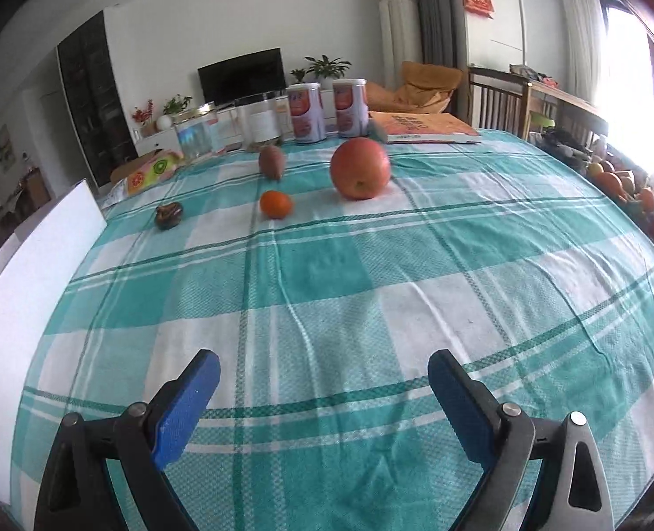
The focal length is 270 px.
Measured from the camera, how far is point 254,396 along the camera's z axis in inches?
5.60

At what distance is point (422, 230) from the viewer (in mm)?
246

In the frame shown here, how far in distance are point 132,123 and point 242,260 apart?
10.503 feet

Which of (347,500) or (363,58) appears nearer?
(347,500)

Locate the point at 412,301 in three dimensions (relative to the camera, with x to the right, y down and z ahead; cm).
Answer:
(6.1, 2.5, 18.5)

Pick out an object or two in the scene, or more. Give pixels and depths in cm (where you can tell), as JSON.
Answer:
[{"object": "box wall", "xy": [19, 291]}, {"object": "fruit-print pouch", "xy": [149, 172], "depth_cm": 44.0}, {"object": "checked tablecloth", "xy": [341, 291], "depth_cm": 19.9}, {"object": "brown sweet potato", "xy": [272, 161], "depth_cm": 35.9}, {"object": "red apple", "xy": [359, 168], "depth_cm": 26.2}, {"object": "book", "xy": [424, 126], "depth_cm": 45.3}]

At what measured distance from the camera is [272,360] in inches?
6.31

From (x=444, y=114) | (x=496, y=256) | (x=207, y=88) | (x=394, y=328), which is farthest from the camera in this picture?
(x=207, y=88)

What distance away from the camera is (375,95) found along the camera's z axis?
1.671m

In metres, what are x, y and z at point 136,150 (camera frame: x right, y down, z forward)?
(-2.129, -1.322, 2.294)

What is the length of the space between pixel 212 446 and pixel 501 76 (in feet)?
7.763

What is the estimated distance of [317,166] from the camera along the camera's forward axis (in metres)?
0.390

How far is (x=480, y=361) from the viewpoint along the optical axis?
142mm

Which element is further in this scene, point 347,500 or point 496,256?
point 496,256

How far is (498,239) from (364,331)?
17.0cm

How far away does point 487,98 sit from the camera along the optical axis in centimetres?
157.9

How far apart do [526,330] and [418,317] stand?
0.085 metres

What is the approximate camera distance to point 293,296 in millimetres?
200
